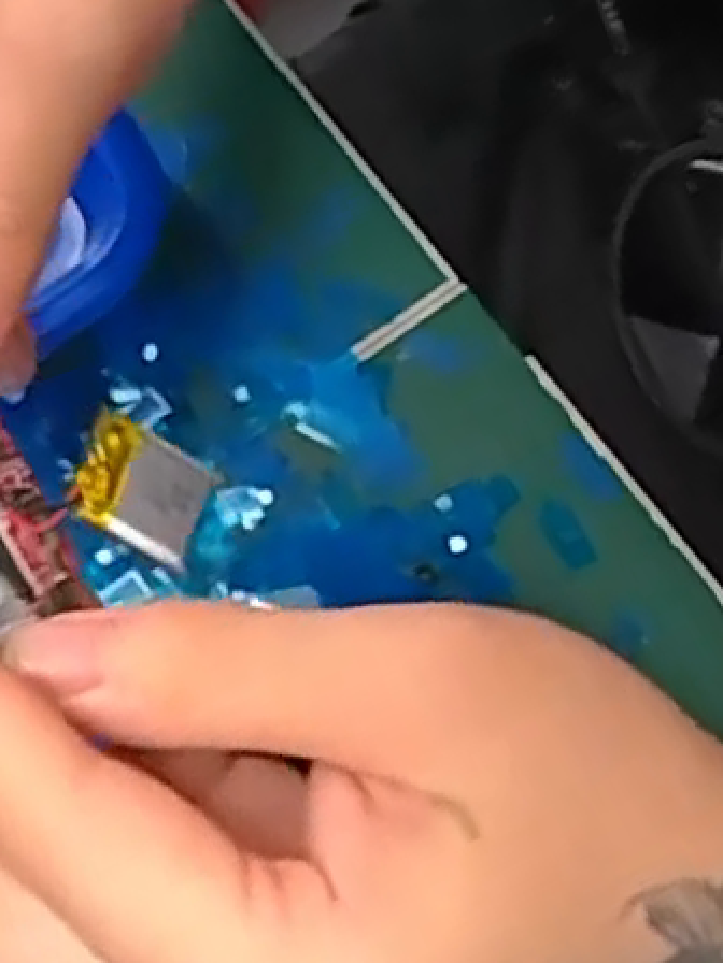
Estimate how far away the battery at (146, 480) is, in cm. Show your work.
Edges: (84, 455), (199, 522)
Real size ≈ 2.1 cm
Size in pixels = √((199 − 84)² + (522 − 455)²) = 133 px
Focal length ≈ 1350 px
Depth = focal length × real size / size in pixels = 1350 × 2.1 / 133 = 21.3 cm
